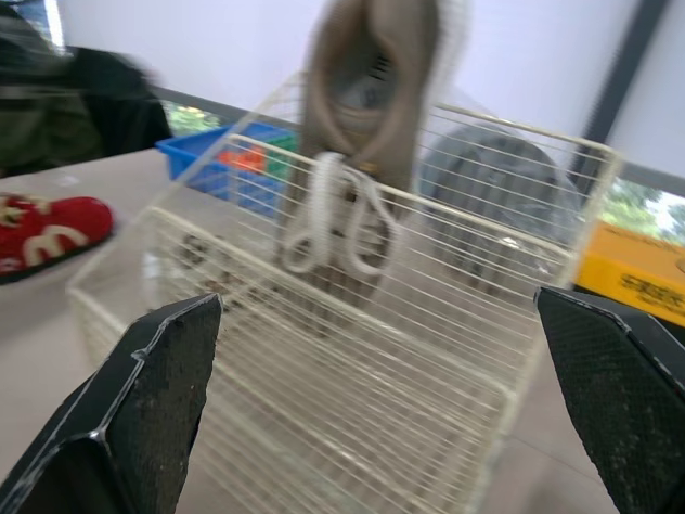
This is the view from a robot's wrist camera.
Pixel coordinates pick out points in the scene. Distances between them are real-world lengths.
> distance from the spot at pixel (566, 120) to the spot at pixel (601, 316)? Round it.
31 in
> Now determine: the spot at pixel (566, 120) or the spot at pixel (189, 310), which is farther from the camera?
the spot at pixel (566, 120)
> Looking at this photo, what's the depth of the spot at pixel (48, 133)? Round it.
32 in
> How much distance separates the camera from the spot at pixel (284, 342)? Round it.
15 in
